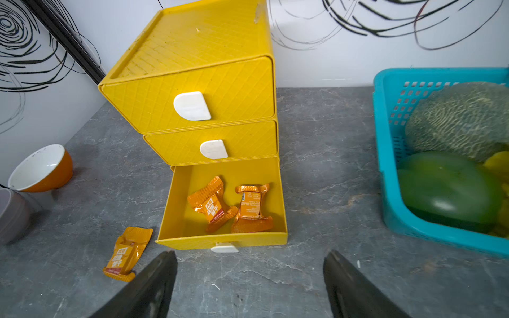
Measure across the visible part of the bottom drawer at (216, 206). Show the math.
Actual span ~ 19.7 cm
Endpoints: (164, 211), (283, 200)
Apparent span = sqrt((283 - 164)**2 + (211 - 200)**2) = 120 px
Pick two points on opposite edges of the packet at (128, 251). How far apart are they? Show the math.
Actual span ~ 4.7 cm
Endpoints: (114, 246), (140, 256)
Apparent span = sqrt((140 - 114)**2 + (256 - 246)**2) = 28 px
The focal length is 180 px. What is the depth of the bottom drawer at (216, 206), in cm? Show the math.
Distance = focal length * actual span / apparent span = 180 * 19.7 / 120 = 29.6 cm
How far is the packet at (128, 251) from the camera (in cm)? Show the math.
Distance = focal length * actual span / apparent span = 180 * 4.7 / 28 = 30.2 cm
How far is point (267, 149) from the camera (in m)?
0.267
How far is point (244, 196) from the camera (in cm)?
30.9
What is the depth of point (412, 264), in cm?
23.8
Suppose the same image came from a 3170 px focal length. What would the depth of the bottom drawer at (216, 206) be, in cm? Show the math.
Distance = focal length * actual span / apparent span = 3170 * 19.7 / 120 = 520.4 cm
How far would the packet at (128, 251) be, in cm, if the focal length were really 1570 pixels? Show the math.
Distance = focal length * actual span / apparent span = 1570 * 4.7 / 28 = 263.5 cm
